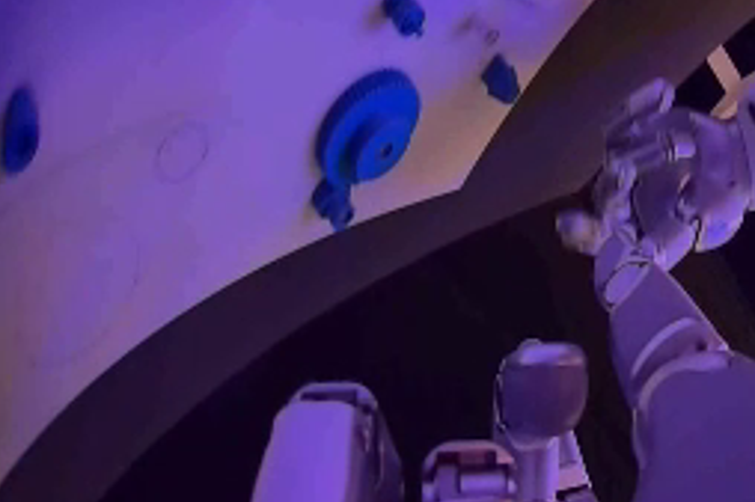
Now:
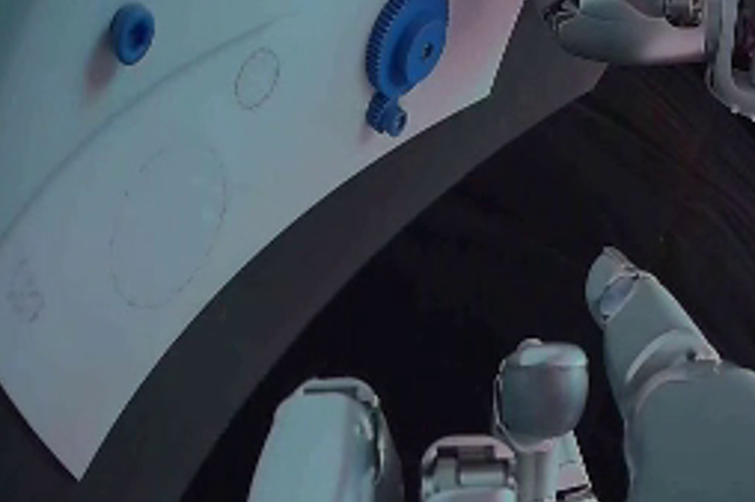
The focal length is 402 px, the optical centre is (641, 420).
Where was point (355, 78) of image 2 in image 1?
[301, 161]
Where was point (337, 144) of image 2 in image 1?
[276, 220]
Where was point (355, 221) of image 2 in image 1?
[292, 292]
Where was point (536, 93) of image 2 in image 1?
[511, 191]
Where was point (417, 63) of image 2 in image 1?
[373, 161]
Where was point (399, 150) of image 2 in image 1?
[351, 229]
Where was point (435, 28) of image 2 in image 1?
[399, 127]
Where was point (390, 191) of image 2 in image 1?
[336, 267]
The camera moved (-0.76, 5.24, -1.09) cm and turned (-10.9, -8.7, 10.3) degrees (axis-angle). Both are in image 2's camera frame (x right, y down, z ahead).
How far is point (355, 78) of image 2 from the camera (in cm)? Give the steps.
In image 1: (301, 161)
Lens distortion: too large to triangulate
Depth ≈ 16.3 cm
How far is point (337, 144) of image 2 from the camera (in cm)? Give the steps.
In image 1: (276, 220)
Lens distortion: too large to triangulate
Depth ≈ 18.2 cm
